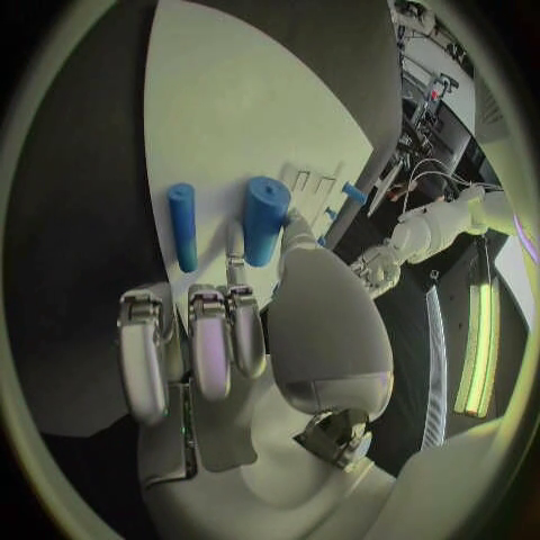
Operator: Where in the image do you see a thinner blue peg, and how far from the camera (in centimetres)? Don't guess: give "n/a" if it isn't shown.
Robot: (182, 226), 7.4 cm
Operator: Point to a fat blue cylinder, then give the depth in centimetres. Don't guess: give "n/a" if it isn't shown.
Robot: (263, 216), 10.8 cm
